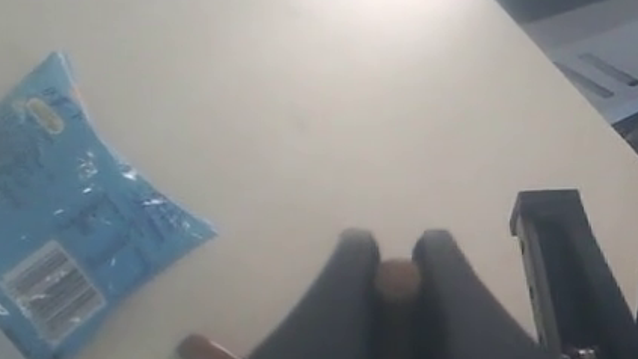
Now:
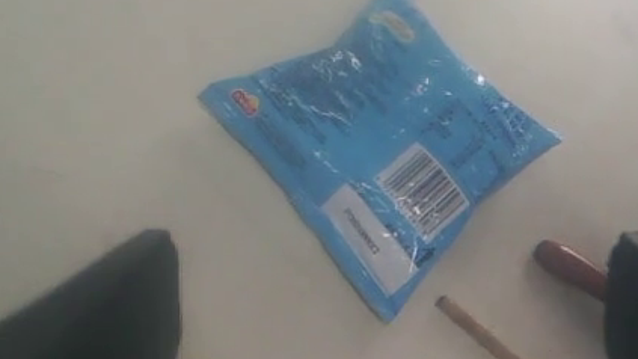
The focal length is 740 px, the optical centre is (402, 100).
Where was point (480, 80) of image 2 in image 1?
[132, 175]
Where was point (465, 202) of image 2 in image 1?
[102, 302]
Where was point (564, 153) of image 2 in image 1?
[219, 244]
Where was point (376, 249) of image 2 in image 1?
out of view
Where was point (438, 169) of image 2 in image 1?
[73, 269]
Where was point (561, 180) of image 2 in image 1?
[218, 270]
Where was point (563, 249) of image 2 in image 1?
[211, 344]
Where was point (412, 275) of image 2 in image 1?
out of view
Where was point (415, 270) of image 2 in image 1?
out of view
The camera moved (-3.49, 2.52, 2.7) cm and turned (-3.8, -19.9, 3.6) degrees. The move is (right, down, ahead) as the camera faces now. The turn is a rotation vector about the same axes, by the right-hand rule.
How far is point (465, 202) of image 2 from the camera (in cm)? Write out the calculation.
Match in image 1: (102, 302)
Lens distortion: small
Without the rotation = (102, 302) rotated by (3.8, 19.9, -3.6) degrees = (387, 247)
Parallax in x = 387 - 465 = -78 px
Pixels from centre = 387 - 402 = -15 px
Depth = (focal length * move right - pixels from centre * move ahead) / parallax = (740 * (-3.49) - (-15) * 2.7) / (-78) = (-2582.6 - (-40.5)) / (-78) = -2542.1 / (-78) = 32.6 cm
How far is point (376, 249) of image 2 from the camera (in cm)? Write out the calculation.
Match in image 1: out of view, so can't triangulate
Depth ≈ 32.4 cm
